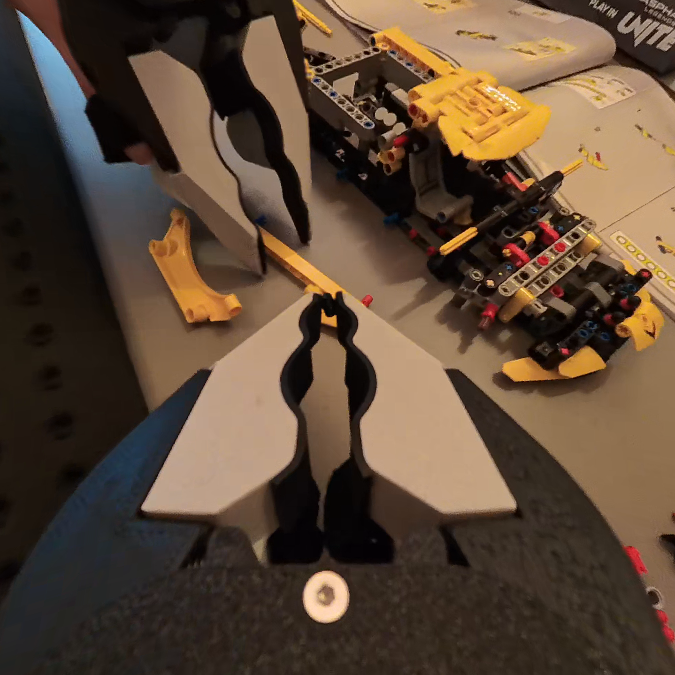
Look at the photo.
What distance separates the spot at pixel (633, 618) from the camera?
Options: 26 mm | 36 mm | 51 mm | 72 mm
51 mm

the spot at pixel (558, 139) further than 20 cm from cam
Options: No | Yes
Yes

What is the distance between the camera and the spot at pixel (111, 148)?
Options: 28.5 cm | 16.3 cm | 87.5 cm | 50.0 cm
16.3 cm

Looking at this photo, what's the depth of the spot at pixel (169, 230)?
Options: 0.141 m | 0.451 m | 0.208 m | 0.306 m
0.208 m

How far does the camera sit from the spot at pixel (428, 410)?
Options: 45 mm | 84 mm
84 mm

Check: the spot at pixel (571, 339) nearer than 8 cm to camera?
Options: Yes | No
No

